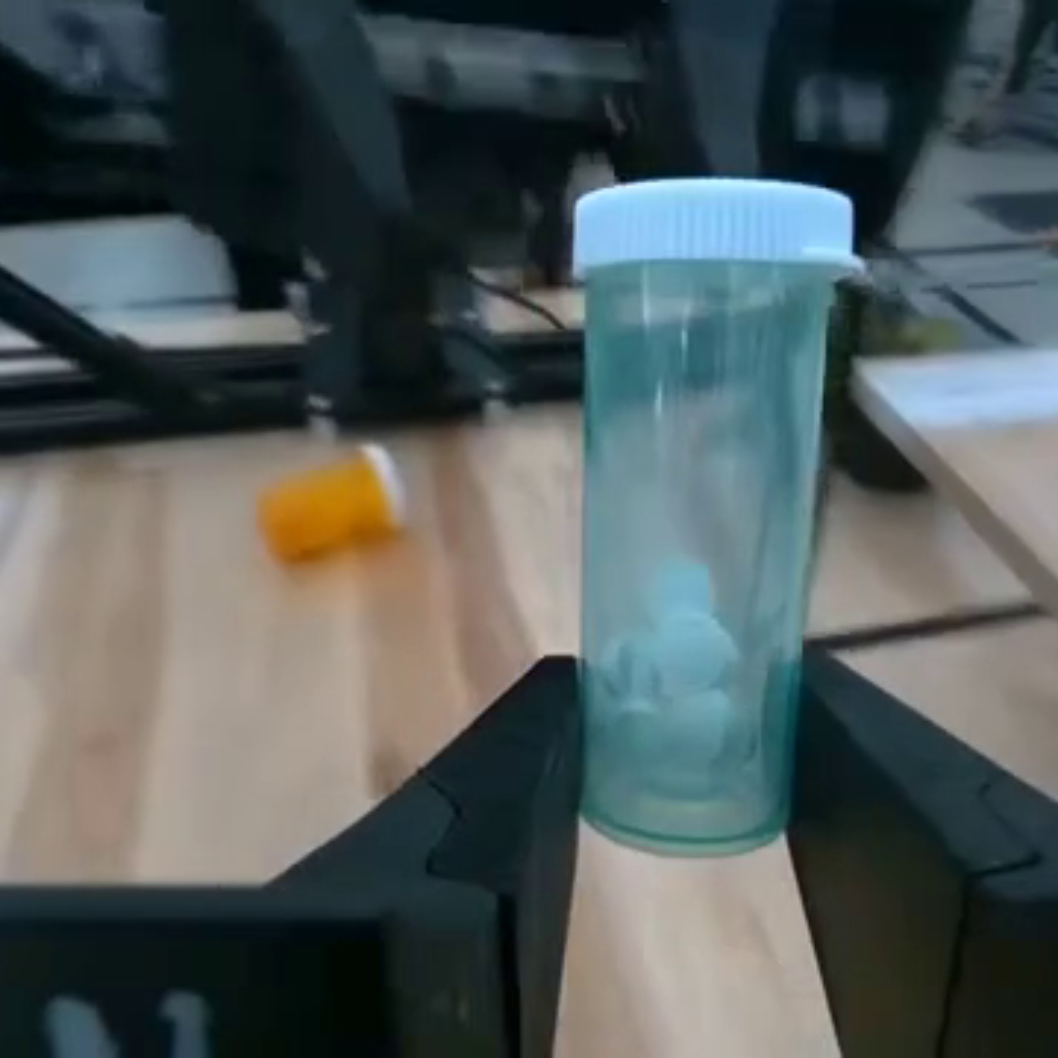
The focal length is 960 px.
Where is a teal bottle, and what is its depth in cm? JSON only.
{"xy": [700, 530], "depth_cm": 9.4}
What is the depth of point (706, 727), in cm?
9.5
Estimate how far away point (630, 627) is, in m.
0.10
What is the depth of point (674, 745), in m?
0.10
